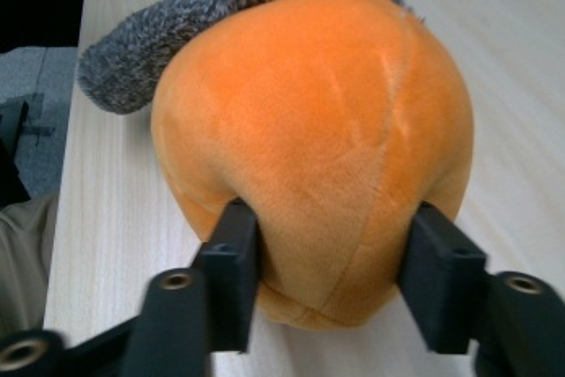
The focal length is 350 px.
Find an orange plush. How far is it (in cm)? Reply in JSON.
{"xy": [312, 114], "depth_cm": 8.1}
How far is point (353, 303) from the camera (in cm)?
9.2
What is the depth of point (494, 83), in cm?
25.8
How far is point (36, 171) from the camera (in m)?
1.082
